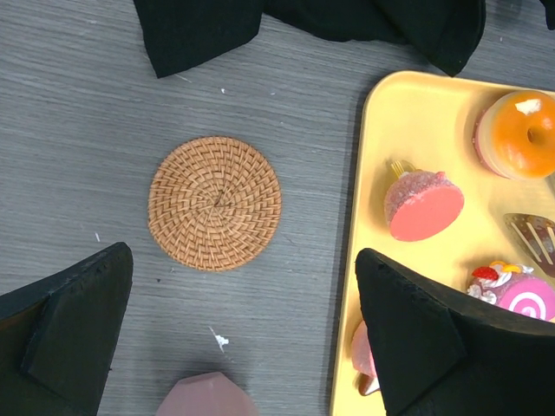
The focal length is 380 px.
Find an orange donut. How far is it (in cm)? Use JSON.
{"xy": [522, 140], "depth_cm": 27.7}
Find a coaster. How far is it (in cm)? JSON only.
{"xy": [216, 192], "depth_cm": 27.1}
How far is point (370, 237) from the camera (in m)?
0.298
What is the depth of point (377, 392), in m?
0.313
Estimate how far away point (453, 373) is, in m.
0.077
